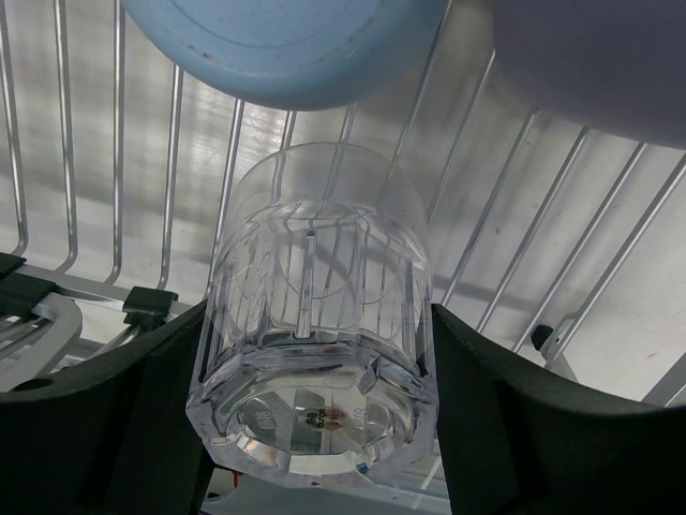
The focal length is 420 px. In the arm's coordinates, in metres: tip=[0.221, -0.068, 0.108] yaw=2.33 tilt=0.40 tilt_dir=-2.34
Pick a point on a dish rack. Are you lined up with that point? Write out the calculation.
Dish rack: pixel (124, 155)
Spot straight below the gripper: (324, 310)
Offset right in the picture ≈ -0.117 m
Offset up in the picture ≈ 0.029 m
Picture right, in the arm's axes = (cos(yaw), sin(yaw)) = (cos(2.33), sin(2.33)) = (-0.688, 0.725)
Picture up, in the arm's axes = (-sin(yaw), cos(yaw)) = (-0.725, -0.688)
Move = offset right · picture right + offset up · picture up = -0.117 · (-0.688, 0.725) + 0.029 · (-0.725, -0.688) = (0.059, -0.105) m
Target = tip + move = (0.221, -0.068) + (0.059, -0.105) = (0.280, -0.173) m
Length of the move = √(0.059² + (-0.105)²) = 0.120 m
Lined up (within 0.02 m)? 0.120 ≥ 0.02, so no
